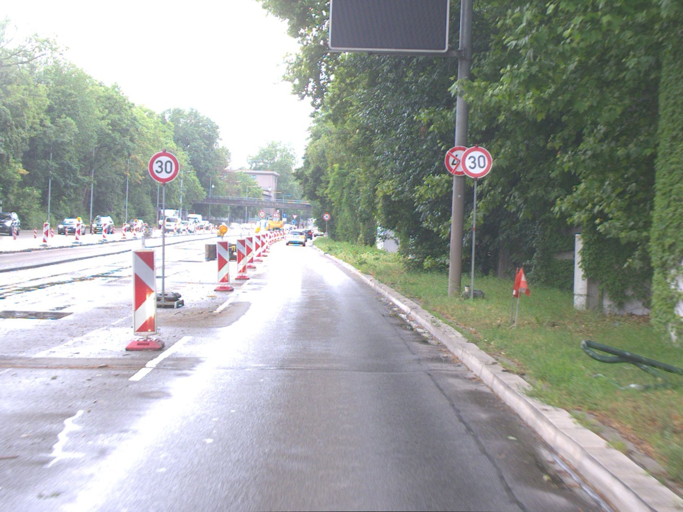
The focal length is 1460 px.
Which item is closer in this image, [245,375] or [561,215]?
[245,375]

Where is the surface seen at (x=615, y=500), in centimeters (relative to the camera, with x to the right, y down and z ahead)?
(155, 138, 826)

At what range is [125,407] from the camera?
487 inches

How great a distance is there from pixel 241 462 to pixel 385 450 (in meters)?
1.18

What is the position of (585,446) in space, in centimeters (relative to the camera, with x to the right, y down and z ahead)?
(158, 123, 946)

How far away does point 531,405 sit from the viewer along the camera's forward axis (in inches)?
481

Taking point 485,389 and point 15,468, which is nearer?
point 15,468

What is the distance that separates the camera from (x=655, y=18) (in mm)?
18391

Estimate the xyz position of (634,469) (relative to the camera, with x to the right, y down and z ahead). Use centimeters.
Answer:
(172, 125, 856)

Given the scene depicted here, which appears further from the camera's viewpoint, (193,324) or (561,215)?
(561,215)

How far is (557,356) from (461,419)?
14.6ft

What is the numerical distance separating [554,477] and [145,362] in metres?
7.79

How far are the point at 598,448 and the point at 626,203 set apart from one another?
13.9 meters

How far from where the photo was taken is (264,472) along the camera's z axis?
30.0ft

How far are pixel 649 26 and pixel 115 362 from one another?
9371mm

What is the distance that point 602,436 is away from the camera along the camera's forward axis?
32.9ft

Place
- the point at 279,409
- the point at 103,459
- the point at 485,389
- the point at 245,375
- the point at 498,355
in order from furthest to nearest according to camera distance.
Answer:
the point at 498,355, the point at 245,375, the point at 485,389, the point at 279,409, the point at 103,459

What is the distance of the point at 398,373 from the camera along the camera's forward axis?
16.1 metres

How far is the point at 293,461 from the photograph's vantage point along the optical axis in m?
9.64

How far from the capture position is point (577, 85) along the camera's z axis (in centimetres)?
2172

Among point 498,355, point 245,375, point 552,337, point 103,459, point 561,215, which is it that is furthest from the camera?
point 561,215

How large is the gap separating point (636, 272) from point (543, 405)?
14704 millimetres

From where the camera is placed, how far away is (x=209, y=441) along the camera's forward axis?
414 inches
